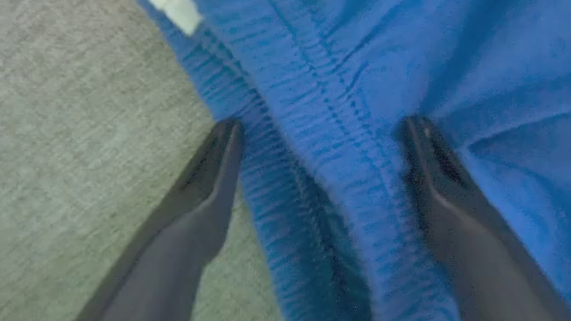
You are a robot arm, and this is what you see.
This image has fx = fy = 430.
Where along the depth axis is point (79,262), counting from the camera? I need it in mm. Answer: 105
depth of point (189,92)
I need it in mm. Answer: 97
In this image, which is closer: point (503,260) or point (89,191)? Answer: point (503,260)
